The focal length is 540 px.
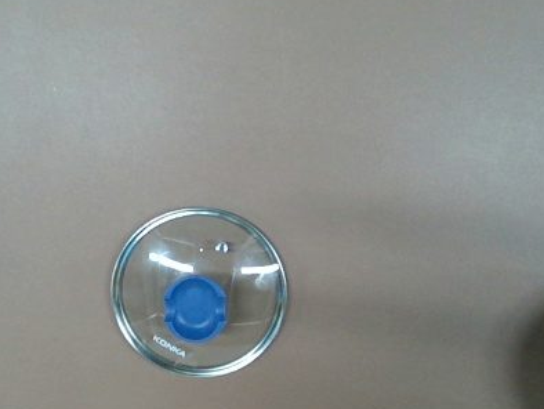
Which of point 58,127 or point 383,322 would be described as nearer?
point 58,127

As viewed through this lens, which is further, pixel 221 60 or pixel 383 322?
pixel 383 322

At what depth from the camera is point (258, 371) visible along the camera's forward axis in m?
0.54

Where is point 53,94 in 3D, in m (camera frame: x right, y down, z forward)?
(-0.205, -0.102, 0.495)

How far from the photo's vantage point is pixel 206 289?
18.38 inches

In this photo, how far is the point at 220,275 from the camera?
0.52 m

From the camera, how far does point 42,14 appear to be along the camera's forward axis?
48.7 cm

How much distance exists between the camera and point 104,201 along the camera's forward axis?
50.8 cm

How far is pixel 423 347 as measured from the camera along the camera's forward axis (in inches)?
21.47

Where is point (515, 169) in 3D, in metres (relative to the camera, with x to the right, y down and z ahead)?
(0.230, -0.032, 0.533)

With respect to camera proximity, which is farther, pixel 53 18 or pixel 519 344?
pixel 519 344

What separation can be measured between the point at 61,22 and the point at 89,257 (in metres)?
0.22

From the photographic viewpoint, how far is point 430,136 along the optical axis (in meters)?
0.52

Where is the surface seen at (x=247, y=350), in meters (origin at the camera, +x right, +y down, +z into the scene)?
(-0.025, 0.148, 0.532)

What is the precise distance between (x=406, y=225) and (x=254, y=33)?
0.755ft

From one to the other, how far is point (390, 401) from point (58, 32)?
1.591 ft

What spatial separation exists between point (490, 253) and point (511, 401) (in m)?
0.16

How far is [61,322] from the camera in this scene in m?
0.52

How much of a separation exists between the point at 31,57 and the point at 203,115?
168 millimetres

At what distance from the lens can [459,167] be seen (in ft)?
1.74

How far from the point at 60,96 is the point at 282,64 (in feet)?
0.69
